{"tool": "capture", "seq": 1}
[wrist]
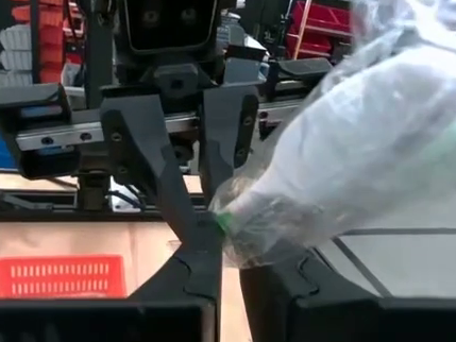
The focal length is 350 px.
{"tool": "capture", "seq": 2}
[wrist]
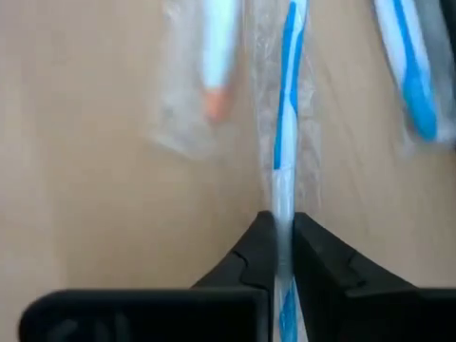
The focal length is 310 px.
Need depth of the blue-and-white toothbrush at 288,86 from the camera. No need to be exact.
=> approximately 113 mm
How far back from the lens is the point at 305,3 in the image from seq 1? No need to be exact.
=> approximately 4206 mm
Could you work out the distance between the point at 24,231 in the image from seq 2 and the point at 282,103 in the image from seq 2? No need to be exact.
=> approximately 104 mm
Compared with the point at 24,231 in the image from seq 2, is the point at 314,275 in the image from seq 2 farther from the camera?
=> nope
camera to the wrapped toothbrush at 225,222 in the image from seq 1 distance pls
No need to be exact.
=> approximately 93 mm
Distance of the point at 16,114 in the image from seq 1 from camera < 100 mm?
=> nope
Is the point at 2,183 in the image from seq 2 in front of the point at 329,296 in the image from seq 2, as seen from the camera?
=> nope
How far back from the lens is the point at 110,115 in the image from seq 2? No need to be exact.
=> approximately 119 mm
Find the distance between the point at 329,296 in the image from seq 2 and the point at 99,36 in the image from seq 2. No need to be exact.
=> approximately 121 mm
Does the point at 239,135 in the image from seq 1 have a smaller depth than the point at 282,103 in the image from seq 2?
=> nope
